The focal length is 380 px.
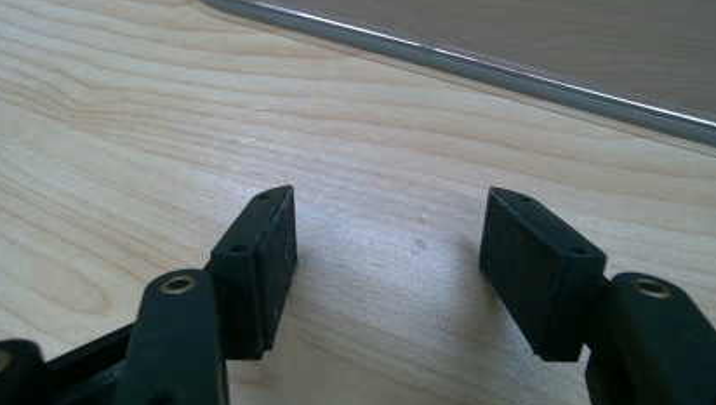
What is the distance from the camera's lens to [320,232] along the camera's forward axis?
0.368ft

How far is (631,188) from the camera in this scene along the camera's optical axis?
0.119 meters

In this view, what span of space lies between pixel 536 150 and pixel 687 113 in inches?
2.30

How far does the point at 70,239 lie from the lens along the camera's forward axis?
0.111 metres

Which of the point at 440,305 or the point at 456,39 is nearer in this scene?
the point at 440,305

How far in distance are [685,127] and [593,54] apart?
0.140 feet

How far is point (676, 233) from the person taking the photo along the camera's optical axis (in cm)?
11.1

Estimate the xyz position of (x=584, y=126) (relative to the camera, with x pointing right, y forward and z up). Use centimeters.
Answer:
(8.0, 13.2, 2.7)

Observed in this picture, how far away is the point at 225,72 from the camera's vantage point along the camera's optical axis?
0.145 metres

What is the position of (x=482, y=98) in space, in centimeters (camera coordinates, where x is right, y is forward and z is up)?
(4.6, 13.9, 3.8)

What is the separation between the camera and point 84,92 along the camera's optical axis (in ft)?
0.460

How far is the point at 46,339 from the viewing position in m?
0.097

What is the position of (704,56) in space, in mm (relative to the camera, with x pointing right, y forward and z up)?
(136, 147, 57)

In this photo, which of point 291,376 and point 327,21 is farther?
point 327,21

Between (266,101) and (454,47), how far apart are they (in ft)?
0.251

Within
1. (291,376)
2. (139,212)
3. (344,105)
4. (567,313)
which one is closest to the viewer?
(567,313)

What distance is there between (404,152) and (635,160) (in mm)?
77

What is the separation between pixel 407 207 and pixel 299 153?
0.132 ft

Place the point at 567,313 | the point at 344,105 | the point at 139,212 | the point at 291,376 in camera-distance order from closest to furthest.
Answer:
the point at 567,313 < the point at 291,376 < the point at 139,212 < the point at 344,105

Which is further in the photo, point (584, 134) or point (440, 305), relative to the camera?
point (584, 134)

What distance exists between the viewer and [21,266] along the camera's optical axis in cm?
10.7

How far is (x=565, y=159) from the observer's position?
0.125 meters

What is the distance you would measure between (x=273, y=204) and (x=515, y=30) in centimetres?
13.1
